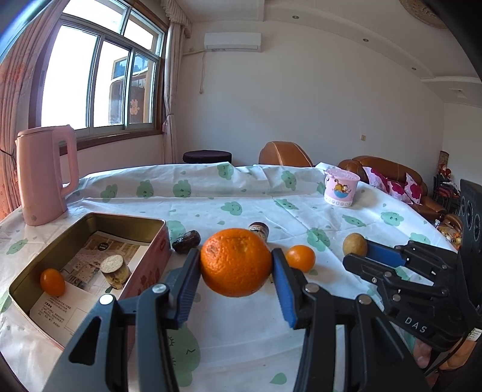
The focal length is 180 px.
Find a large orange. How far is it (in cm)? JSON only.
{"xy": [236, 264], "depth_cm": 9.9}
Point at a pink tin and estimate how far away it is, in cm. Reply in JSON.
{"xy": [340, 183], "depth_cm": 41.3}
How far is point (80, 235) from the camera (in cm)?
20.8
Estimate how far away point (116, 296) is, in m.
0.154
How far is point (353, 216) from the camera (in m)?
0.384
